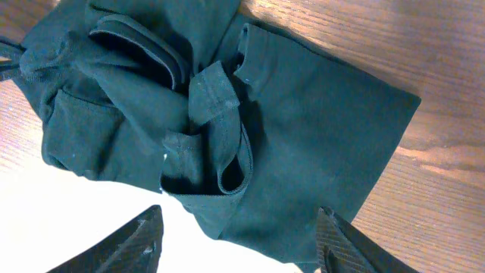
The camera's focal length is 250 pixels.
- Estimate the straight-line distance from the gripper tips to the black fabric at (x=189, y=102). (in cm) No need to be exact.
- Roughly 13 cm
